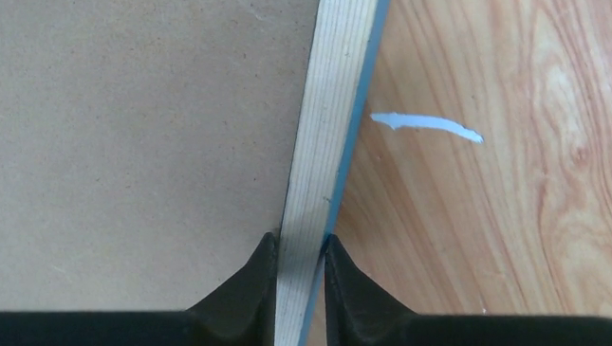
* **the spot at column 265, row 166 camera range:** 14.8 cm
* **the spot at column 275, row 10 camera range:** 12.5 cm
* **the spot at column 391, row 50 camera range:** 12.1 cm
* **the spot at column 421, row 39 camera range:** 11.7 cm
* **the spot at column 598, row 145 camera range:** 11.4 cm
* **the spot at column 335, row 45 camera range:** 12.0 cm
